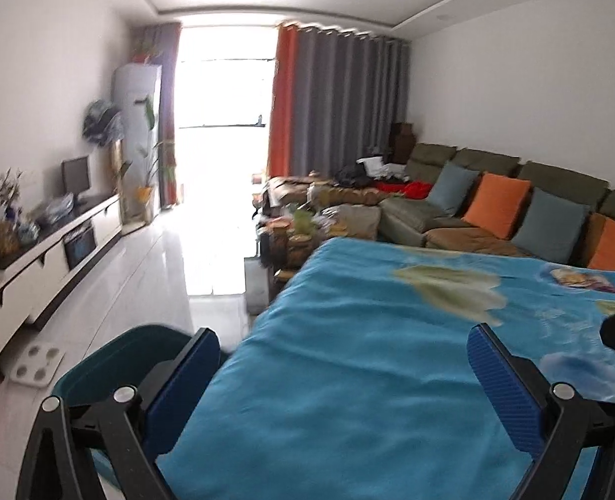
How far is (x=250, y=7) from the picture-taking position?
2537 millimetres

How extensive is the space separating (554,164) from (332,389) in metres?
2.182

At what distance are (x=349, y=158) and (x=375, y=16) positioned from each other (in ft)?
5.957

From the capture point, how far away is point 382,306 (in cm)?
30.6

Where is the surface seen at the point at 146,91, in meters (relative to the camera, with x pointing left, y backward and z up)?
(1.743, -2.594, 1.616)

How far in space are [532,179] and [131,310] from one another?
8.311 feet

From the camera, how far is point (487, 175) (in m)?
1.764

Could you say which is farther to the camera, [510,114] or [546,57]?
[510,114]

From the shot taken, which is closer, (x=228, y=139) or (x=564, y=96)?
(x=564, y=96)

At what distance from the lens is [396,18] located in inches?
103.80

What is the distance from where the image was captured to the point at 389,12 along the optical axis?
250.0cm

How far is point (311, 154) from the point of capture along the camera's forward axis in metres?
3.571

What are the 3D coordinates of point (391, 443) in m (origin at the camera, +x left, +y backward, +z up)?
(-0.049, -0.160, -0.123)

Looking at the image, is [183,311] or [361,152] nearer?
[183,311]

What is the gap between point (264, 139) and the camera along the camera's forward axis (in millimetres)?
3545

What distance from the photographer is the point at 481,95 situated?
7.143 feet

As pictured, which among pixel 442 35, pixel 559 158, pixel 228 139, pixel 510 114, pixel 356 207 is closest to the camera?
pixel 356 207

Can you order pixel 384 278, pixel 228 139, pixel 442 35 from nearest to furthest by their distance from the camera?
pixel 384 278, pixel 442 35, pixel 228 139

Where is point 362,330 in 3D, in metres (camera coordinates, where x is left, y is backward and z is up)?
(-0.050, -0.275, -0.075)

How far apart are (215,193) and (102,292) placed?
2.387 metres

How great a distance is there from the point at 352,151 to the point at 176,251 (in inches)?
94.57

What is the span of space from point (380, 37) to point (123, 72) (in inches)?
121.07

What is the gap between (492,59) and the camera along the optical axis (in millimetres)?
1930
